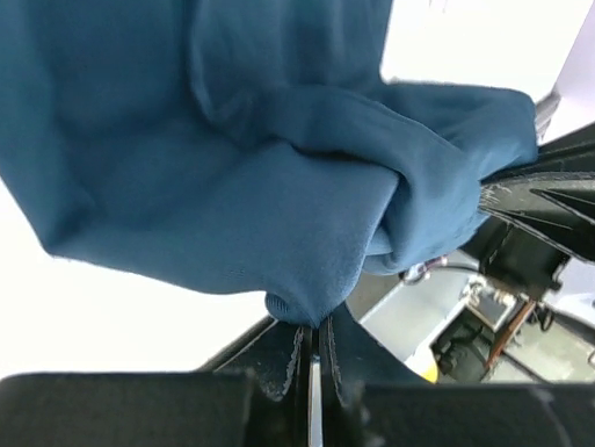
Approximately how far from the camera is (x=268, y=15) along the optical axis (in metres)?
0.198

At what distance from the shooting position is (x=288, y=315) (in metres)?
0.108

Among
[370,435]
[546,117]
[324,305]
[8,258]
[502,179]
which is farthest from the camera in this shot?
[546,117]

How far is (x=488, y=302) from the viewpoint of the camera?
3.281 feet

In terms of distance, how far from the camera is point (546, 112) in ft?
2.219

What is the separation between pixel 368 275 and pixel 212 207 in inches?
13.60

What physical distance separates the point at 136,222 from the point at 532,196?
17.8cm

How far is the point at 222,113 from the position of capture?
197mm

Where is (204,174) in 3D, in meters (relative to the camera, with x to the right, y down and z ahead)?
(-0.035, -0.018, 0.175)

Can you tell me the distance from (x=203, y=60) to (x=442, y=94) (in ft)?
0.372

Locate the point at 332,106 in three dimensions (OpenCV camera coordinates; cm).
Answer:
(1.4, -4.5, 17.5)

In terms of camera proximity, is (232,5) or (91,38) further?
(232,5)

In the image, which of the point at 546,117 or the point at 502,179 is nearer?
the point at 502,179

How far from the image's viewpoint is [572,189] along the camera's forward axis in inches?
8.00

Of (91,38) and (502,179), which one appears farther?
(502,179)

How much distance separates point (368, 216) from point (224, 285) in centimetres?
4.9

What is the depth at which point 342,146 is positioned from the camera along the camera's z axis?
0.167 m

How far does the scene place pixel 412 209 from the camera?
0.160 m

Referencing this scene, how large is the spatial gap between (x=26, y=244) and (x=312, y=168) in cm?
11.7

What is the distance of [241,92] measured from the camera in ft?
0.661

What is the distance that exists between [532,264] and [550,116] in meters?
0.342

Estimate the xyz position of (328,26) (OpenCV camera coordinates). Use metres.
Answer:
(0.016, -0.098, 0.225)

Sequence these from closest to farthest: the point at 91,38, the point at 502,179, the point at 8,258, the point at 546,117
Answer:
the point at 91,38, the point at 8,258, the point at 502,179, the point at 546,117
